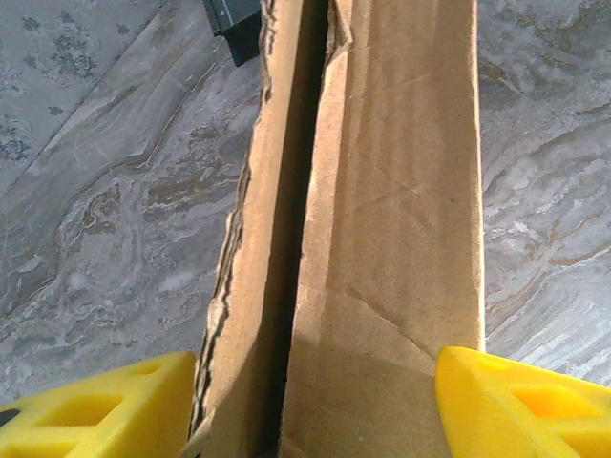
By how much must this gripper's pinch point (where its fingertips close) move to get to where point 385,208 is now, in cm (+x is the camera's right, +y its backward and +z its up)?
(2.0, -1.3, 4.1)

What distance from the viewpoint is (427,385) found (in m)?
0.093

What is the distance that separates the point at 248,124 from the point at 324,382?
28.0 cm

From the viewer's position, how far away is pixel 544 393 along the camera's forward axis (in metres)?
0.069

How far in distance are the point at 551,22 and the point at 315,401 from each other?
31.9cm

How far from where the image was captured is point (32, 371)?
33.4 centimetres

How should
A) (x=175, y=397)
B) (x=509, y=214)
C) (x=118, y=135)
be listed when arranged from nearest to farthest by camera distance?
(x=175, y=397)
(x=509, y=214)
(x=118, y=135)

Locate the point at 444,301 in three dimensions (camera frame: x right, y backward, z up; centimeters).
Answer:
(3.6, -9.9, -1.9)

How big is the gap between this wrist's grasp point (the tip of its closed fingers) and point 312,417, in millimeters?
12

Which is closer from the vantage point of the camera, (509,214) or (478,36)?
(509,214)

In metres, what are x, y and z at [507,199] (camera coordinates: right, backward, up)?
(0.132, -0.248, 0.020)

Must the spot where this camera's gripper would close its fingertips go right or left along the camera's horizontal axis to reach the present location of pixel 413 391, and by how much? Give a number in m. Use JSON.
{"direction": "right", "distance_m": 0.025}

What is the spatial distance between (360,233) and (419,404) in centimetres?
4.6

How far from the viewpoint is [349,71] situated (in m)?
0.118

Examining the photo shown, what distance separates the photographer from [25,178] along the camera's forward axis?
41.2cm

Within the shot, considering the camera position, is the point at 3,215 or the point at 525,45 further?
the point at 3,215

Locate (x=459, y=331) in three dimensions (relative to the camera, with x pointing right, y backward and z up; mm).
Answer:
(38, -96, -26)

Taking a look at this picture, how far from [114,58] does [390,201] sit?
438 millimetres

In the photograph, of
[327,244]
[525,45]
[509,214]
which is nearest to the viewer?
[327,244]

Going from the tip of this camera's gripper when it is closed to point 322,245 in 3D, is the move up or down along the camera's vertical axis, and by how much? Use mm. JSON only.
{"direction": "up", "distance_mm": 31}

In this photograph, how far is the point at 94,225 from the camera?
359 millimetres

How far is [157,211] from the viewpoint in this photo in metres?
0.340

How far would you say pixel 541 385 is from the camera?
6.9 centimetres

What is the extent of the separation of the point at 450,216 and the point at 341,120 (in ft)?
0.140

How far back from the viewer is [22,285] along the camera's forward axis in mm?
368

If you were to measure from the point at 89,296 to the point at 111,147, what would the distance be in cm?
15.2
